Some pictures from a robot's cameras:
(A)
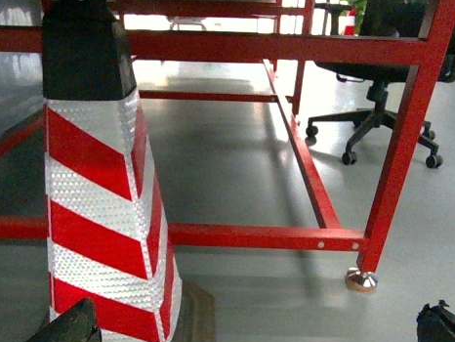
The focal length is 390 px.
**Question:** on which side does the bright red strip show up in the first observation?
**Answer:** Left.

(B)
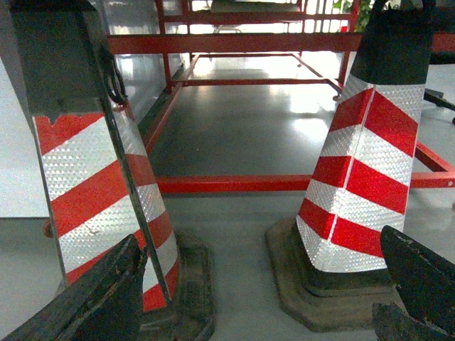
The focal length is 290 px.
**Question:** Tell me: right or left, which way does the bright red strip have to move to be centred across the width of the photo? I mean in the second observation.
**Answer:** Left.

